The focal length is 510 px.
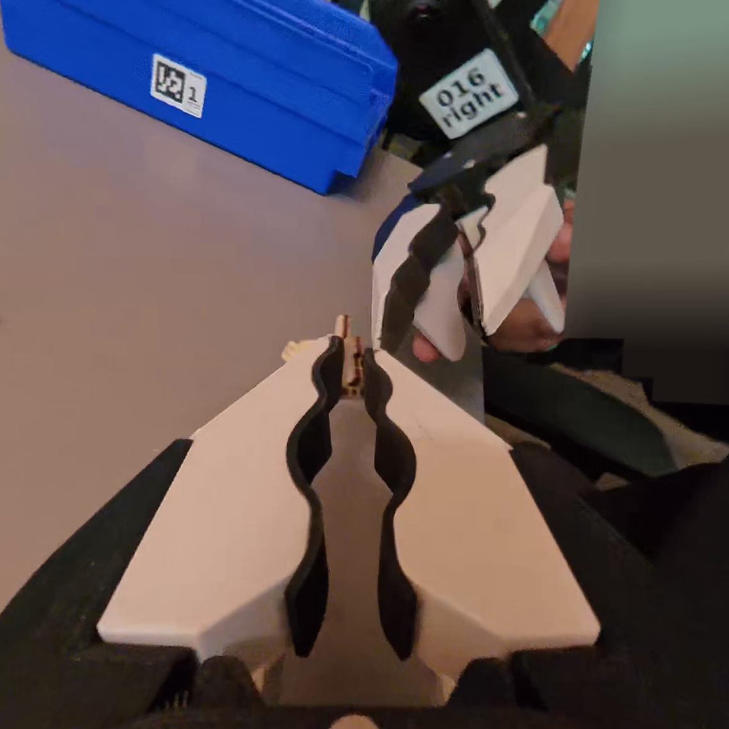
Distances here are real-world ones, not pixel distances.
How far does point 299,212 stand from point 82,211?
0.156 m

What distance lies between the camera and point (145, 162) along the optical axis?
0.366 meters

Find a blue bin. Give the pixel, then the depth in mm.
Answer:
(181, 65), 394 mm

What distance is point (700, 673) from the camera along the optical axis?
58mm

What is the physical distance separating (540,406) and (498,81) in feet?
0.844

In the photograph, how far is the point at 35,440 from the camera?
181mm

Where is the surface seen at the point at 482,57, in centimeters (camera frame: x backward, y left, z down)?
(-24.6, -5.4, -13.9)

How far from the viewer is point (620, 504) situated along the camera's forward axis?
0.287 metres

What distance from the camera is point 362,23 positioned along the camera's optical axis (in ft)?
1.733

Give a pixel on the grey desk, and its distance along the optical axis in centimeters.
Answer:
(82,250), 26.8 centimeters

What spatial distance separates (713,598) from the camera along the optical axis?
19.5cm

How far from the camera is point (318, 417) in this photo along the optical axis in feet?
0.338

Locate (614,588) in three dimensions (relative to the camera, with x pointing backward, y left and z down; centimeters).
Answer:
(-6.8, -3.4, 3.1)

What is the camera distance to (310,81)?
0.383 meters

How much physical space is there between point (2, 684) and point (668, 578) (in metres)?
0.236

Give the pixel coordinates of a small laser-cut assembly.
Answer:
(352,369)
